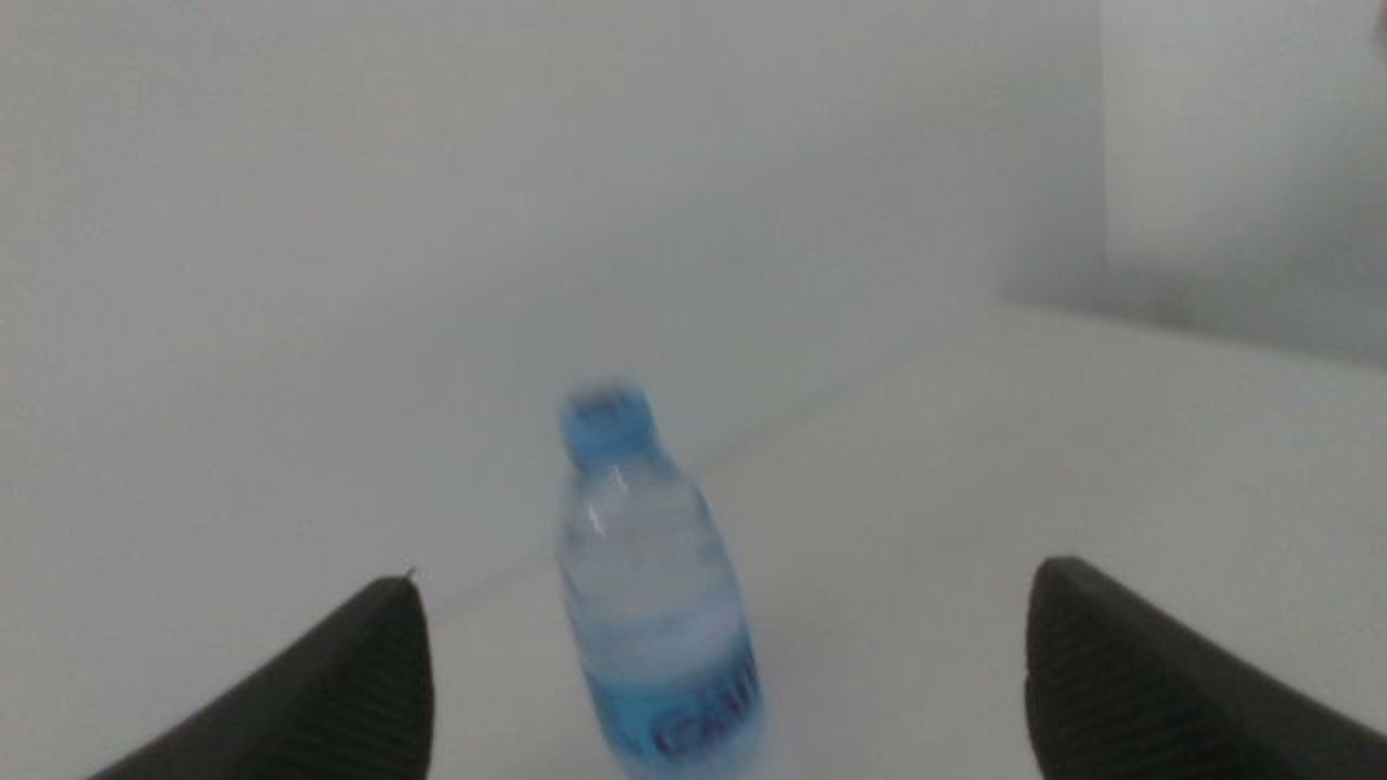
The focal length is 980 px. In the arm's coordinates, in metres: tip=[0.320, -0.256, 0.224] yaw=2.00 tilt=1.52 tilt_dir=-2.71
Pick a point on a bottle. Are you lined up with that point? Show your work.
Bottle: pixel (653, 596)
Going straight down, the gripper lands: below the image
Gap right in the image ~ -0.038 m
Gap up in the image ~ 0.182 m
Image right, in the arm's axes = (cos(yaw), sin(yaw)) = (cos(2.00), sin(2.00)) = (-0.416, 0.909)
Image up, in the arm's axes = (-sin(yaw), cos(yaw)) = (-0.909, -0.416)
Move = gap right * image right + gap up * image up = -0.038 * (-0.416, 0.909) + 0.182 * (-0.909, -0.416) = (-0.150, -0.110) m
Target = tip + move = (0.320, -0.256) + (-0.150, -0.110) = (0.170, -0.366) m
Length of the move = sqrt((-0.150)**2 + (-0.110)**2) = 0.186 m
Lined up (within 0.02 m)? 0.186 >= 0.02, so no
